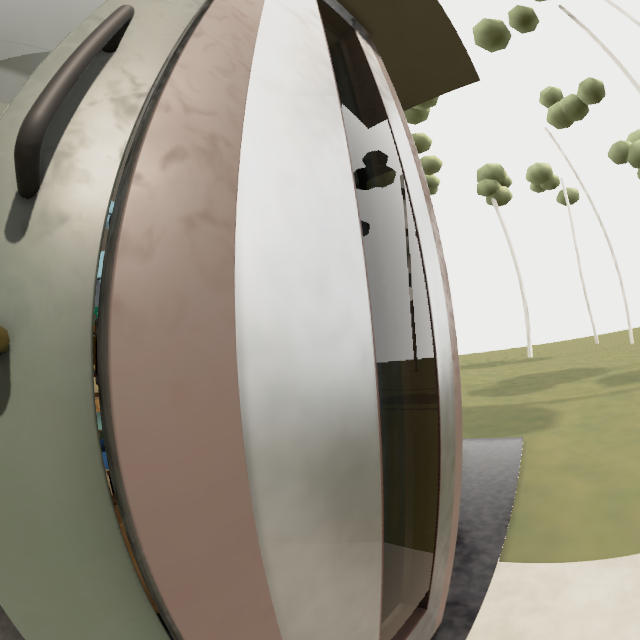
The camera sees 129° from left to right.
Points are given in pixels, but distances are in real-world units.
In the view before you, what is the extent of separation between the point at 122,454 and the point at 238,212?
16.6cm

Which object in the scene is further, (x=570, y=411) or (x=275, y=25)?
(x=570, y=411)

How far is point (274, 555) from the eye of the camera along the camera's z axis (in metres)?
0.16

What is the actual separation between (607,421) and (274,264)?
10.174 feet

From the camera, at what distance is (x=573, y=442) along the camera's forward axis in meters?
1.45

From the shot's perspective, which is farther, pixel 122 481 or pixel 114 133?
pixel 114 133

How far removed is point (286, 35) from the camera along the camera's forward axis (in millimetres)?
276

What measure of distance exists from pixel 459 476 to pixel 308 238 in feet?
1.93

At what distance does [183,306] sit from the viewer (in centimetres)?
13.4

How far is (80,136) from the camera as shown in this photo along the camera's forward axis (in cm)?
11.4

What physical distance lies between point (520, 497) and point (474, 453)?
773mm

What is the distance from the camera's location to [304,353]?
0.21 m

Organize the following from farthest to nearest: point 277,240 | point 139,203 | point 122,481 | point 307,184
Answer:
point 307,184
point 277,240
point 139,203
point 122,481

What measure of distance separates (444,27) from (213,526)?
1.57m

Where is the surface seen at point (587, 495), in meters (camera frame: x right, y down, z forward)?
(1.379, 0.904, 0.793)

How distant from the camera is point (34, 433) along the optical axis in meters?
0.09

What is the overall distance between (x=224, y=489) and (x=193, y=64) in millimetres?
298

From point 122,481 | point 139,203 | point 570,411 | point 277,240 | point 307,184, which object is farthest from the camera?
point 570,411

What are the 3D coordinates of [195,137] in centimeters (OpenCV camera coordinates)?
(-8.1, -11.9, 14.7)

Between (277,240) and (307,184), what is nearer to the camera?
(277,240)

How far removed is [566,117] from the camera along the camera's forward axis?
6917 mm

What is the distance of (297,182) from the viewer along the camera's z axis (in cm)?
24.0

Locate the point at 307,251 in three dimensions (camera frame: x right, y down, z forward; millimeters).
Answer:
(-11, -58, 236)
